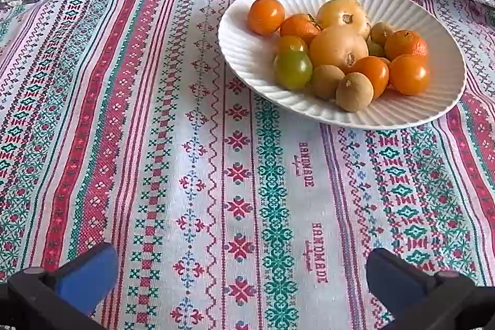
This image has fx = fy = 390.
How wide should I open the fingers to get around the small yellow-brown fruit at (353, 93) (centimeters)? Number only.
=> 2.6
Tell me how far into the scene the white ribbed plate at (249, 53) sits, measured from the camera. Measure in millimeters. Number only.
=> 308
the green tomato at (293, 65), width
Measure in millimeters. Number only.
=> 28
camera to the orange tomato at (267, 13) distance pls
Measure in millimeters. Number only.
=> 311
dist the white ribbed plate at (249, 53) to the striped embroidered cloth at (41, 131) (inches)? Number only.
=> 7.3
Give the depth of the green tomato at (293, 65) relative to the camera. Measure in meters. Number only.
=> 0.272
